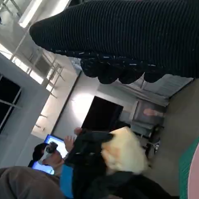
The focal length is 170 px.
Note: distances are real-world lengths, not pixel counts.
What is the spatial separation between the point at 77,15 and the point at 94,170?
162mm

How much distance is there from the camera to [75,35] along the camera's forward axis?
77 mm

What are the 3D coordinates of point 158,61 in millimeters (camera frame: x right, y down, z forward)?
(25, -16, 69)

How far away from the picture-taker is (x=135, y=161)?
156mm

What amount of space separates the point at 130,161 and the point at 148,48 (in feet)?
0.390

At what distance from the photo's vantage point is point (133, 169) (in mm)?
157

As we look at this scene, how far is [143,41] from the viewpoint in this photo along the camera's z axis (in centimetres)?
6.7

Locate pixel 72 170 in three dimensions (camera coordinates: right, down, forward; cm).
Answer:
(-3.0, 8.1, 19.0)

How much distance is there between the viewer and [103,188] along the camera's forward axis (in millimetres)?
174

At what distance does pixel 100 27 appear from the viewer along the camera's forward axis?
72 millimetres

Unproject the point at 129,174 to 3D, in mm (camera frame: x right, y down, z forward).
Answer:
(29, 73, 160)

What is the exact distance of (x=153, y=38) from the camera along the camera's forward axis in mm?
66

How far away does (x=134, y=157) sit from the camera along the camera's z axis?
6.16 inches

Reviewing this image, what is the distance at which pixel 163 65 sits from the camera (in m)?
0.068
